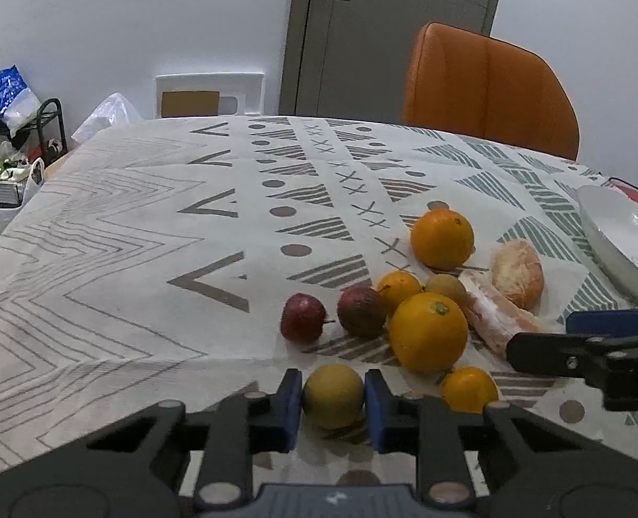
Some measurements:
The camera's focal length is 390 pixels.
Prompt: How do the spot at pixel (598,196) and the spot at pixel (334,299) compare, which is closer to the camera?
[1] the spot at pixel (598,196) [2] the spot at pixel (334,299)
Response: [2]

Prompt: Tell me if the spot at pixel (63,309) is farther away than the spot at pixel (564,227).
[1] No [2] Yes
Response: [1]

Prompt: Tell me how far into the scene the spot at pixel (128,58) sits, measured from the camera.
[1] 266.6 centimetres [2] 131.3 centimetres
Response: [2]

